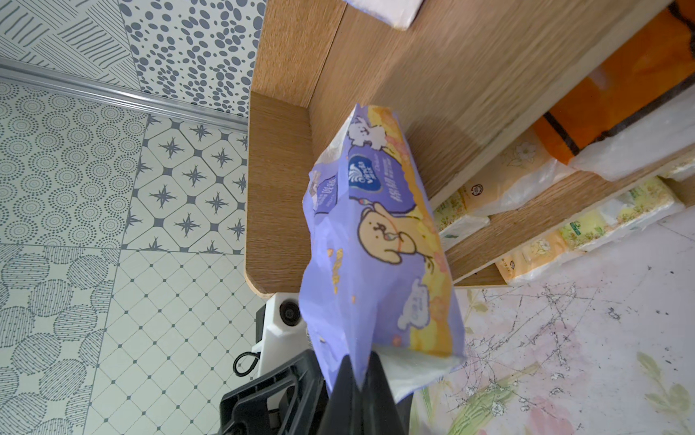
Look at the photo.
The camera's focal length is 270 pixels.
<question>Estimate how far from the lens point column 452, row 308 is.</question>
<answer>10.7 centimetres</answer>
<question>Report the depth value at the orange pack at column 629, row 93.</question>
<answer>13.8 centimetres</answer>
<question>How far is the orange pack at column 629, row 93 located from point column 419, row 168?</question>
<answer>11.4 centimetres</answer>
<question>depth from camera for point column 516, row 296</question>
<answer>42.2 centimetres</answer>
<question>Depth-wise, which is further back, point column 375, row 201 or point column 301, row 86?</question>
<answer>point column 301, row 86</answer>
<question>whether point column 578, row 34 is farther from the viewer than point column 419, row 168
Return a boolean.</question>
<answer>false</answer>
